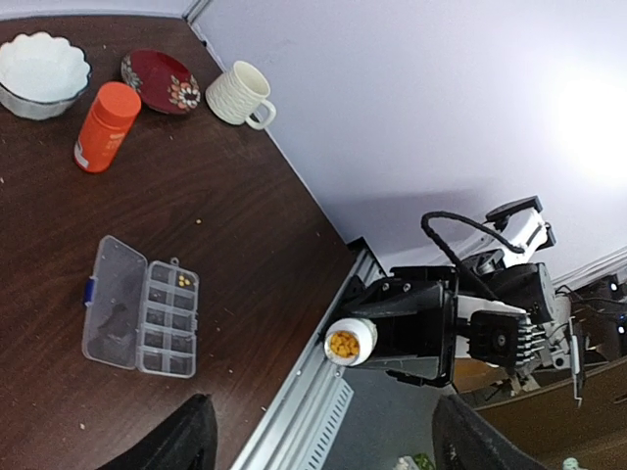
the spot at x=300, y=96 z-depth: 674 millimeters.
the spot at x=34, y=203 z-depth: 262 millimeters.
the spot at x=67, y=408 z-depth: 217 millimeters.
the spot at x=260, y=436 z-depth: 366 millimeters.
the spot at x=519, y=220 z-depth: 455 millimeters.
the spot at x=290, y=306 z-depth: 514 millimeters.
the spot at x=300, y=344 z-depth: 492 millimeters.
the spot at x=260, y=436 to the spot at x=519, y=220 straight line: 488 millimeters.
